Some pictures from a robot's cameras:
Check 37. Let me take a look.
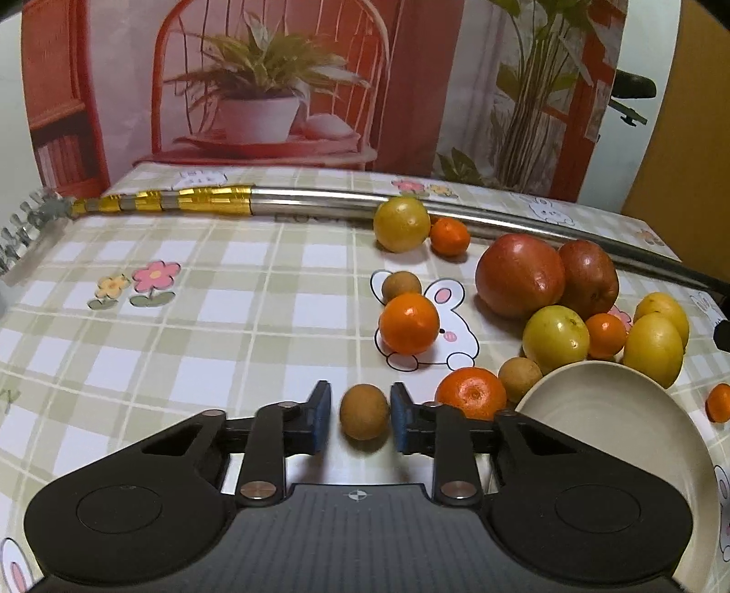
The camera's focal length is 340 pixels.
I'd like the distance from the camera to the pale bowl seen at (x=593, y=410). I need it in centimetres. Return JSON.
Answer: {"value_cm": 17.5}
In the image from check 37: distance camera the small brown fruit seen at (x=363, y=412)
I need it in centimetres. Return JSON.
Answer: {"value_cm": 15.3}
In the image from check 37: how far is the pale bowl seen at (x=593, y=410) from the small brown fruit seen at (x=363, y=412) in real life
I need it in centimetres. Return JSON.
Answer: {"value_cm": 15.1}
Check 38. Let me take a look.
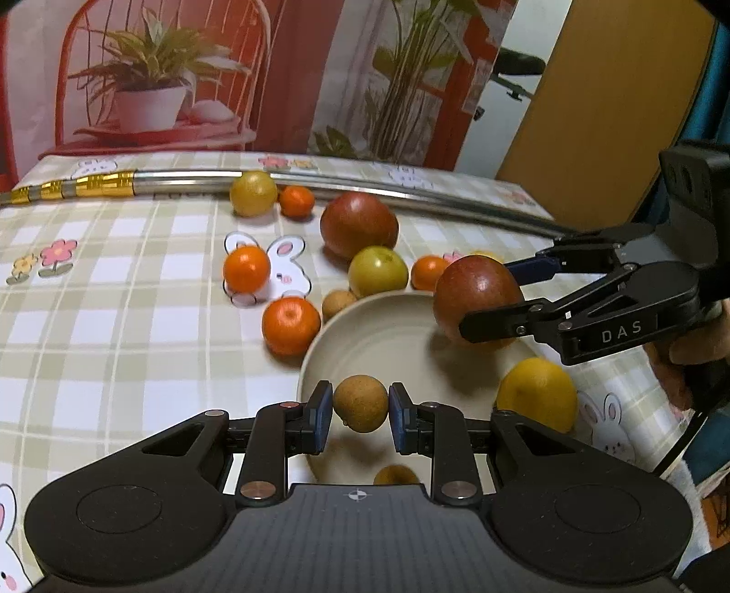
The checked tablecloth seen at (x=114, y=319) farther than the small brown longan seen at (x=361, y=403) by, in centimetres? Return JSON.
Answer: {"value_cm": 5.9}
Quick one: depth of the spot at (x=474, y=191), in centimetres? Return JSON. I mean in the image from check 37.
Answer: {"value_cm": 42.3}
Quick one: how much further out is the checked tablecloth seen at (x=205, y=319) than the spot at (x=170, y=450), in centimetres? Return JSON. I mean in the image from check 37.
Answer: {"value_cm": 13.8}
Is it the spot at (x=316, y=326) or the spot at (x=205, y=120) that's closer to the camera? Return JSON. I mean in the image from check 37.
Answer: {"value": "spot at (x=316, y=326)"}
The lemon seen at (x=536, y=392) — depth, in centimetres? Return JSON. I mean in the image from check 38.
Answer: {"value_cm": 18.8}
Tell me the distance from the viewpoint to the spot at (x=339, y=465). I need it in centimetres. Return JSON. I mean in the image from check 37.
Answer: {"value_cm": 15.6}
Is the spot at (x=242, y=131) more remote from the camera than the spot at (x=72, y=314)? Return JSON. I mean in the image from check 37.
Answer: {"value": true}
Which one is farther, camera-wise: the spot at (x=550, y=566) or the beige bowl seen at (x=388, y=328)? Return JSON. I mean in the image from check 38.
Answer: {"value": "beige bowl seen at (x=388, y=328)"}
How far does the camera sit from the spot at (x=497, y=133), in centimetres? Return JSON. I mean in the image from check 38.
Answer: {"value_cm": 100.2}
